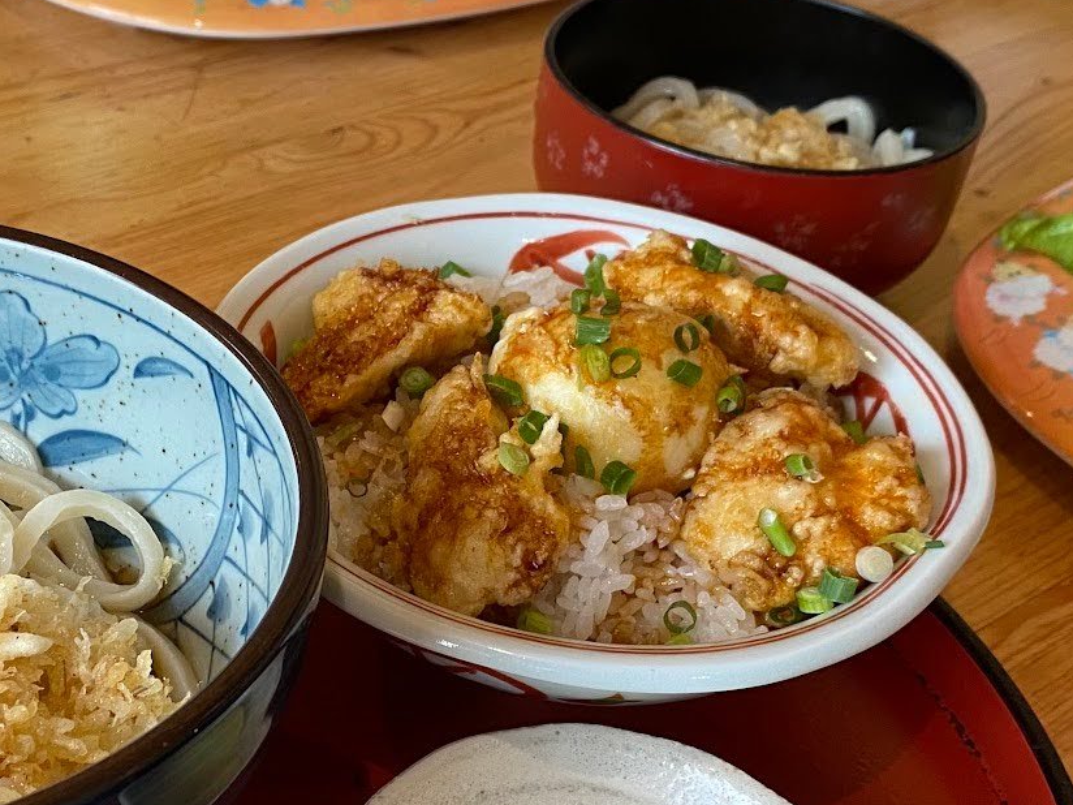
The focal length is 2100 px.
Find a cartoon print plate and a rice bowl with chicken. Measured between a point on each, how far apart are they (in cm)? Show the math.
Cartoon print plate: at (285, 8), depth ≈ 67.8 cm
Rice bowl with chicken: at (617, 446), depth ≈ 45.6 cm
Gap across the image ≈ 15.9 cm
Depth gap = 67.8 - 45.6 = 22.2 cm
Total distance = sqrt(gap across the image^2 + depth gap^2) = sqrt(15.9^2 + 22.2^2) = 27.3 cm
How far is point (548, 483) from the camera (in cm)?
45.0
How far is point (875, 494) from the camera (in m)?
0.45
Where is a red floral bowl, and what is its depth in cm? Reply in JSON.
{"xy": [771, 76], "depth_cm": 60.8}
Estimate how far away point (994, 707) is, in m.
0.44
